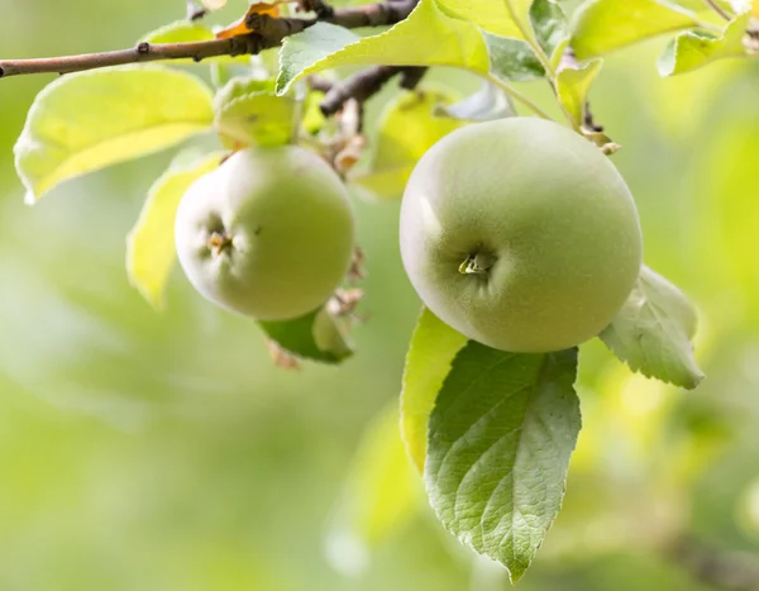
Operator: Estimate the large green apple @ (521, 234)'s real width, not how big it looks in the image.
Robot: 2.5 inches.
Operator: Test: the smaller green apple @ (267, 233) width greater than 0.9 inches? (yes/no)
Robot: Yes.
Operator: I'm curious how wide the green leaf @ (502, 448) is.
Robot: 1.5 inches.
